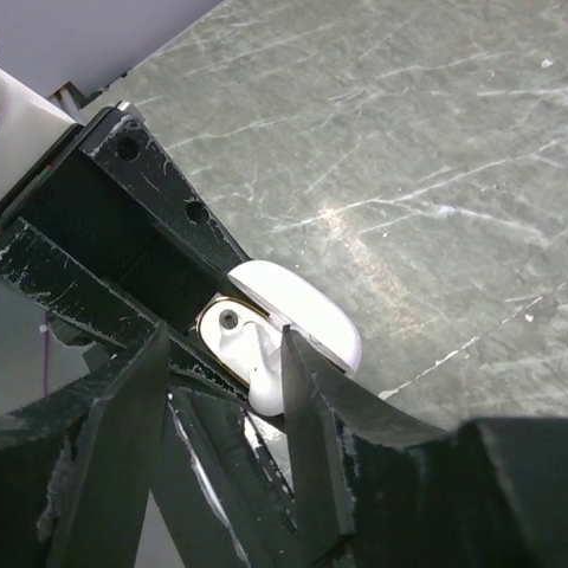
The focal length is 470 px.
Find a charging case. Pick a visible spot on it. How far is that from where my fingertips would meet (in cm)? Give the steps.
Where the fingertips would meet: at (222, 339), depth ≈ 14.9 cm
Charging case: at (308, 314), depth ≈ 14.9 cm
Ahead = object depth − fingertip depth = 14.9 − 14.9 = 0.0 cm
Right of the fingertips ≈ 2.7 cm
Down from the fingertips ≈ -0.8 cm
Distance = √(ahead² + right² + down²) = √(0.0² + 2.7² + (-0.8)²) = 2.8 cm
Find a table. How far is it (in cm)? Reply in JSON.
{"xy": [420, 178], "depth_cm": 45.8}
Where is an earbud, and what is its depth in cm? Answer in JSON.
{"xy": [250, 355], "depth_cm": 15.9}
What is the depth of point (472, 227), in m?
0.430
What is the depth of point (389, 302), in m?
0.433
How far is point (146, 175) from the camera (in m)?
0.164
